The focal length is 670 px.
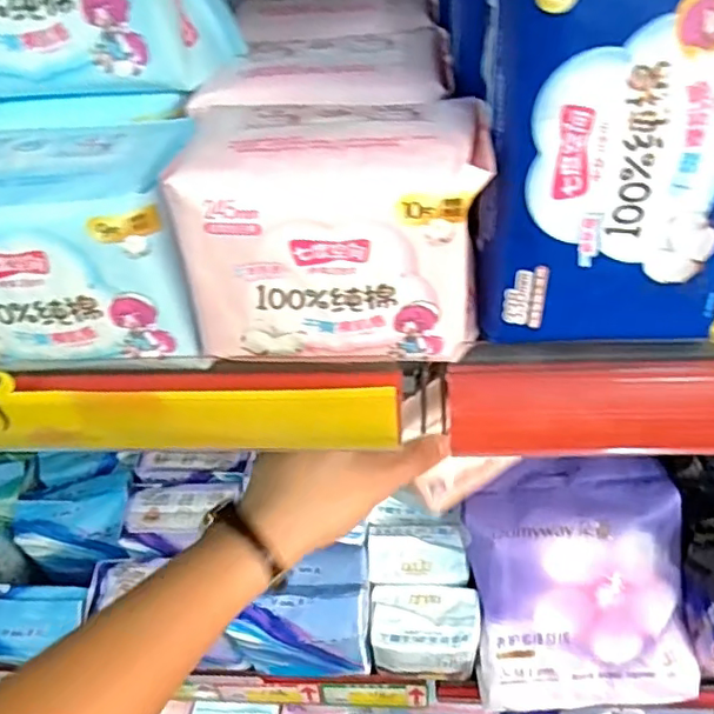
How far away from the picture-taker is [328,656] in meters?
0.50

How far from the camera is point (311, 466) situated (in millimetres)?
363

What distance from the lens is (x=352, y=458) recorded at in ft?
1.21

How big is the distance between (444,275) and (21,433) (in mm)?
201

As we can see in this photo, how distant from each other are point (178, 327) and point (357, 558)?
11.37 inches

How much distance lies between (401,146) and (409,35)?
0.10m

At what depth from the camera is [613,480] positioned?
52.0 cm

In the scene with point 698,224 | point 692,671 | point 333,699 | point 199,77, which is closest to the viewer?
point 698,224

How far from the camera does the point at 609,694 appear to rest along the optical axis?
0.49 m

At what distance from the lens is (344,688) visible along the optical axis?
560 mm

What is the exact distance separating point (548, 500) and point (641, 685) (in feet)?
0.47

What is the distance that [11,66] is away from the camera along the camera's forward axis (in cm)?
27.0

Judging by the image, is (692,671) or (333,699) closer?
(692,671)

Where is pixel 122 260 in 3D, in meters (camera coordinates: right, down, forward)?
(-0.084, -0.035, 0.241)

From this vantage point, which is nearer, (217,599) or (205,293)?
(205,293)

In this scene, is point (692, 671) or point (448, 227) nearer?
point (448, 227)

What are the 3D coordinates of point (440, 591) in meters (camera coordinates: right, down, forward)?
(0.064, 0.179, 0.511)

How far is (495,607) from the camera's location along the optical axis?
49.5 centimetres

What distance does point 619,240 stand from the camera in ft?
0.76

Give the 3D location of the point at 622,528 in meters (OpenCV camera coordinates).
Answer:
(0.192, 0.124, 0.485)

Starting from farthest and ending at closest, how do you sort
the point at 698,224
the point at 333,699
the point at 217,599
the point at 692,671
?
the point at 333,699
the point at 692,671
the point at 217,599
the point at 698,224

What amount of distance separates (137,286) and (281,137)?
7.8 centimetres

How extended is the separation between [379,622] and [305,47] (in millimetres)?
393
